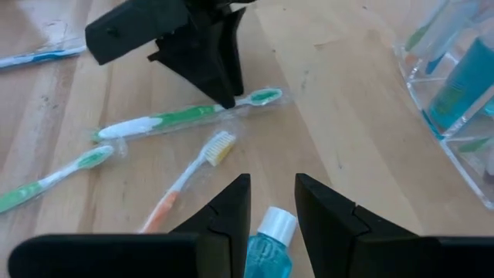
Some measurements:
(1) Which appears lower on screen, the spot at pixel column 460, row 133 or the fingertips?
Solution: the fingertips
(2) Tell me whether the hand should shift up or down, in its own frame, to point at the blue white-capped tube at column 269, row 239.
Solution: down
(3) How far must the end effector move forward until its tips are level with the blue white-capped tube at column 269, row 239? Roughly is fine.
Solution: 3 centimetres
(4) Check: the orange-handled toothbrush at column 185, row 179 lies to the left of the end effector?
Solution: yes
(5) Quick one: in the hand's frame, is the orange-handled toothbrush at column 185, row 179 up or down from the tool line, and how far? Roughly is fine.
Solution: down 5 centimetres
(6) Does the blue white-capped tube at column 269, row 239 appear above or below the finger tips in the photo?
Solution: below
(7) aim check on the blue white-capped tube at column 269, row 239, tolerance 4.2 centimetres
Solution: no
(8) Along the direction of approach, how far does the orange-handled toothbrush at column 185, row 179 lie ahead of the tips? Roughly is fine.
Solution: 8 centimetres
